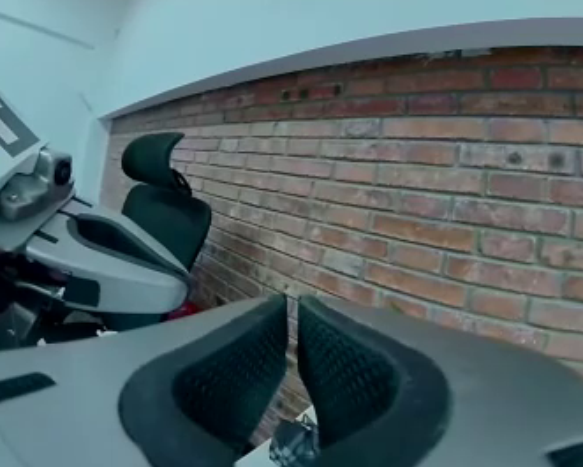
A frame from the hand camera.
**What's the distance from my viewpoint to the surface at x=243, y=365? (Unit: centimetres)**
Roughly 8.6cm from the viewpoint.

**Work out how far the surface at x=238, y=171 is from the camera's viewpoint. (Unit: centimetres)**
It's about 96.6cm away.

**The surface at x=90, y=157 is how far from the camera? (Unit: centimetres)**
Roughly 223.0cm.

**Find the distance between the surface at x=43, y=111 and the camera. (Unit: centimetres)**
Looks like 179.4cm.

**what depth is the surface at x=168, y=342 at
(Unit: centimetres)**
Roughly 7.3cm from the viewpoint.

